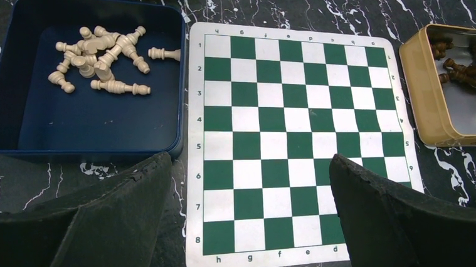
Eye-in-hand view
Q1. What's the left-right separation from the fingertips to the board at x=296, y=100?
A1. Right by 0.064 metres

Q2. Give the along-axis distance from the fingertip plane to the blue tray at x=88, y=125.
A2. 0.127 metres

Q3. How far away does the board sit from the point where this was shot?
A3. 0.390 metres

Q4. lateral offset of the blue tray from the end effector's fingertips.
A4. Left by 0.198 metres

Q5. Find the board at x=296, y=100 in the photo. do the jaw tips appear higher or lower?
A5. Lower

